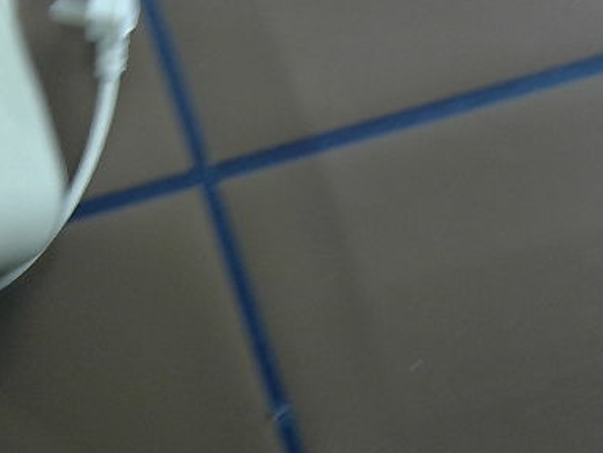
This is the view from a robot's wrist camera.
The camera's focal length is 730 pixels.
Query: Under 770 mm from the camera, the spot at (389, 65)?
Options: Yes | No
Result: Yes
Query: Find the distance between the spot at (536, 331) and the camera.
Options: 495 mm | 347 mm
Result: 347 mm
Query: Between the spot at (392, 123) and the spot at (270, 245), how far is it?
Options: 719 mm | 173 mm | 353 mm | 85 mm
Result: 85 mm
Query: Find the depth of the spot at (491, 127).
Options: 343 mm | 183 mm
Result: 343 mm
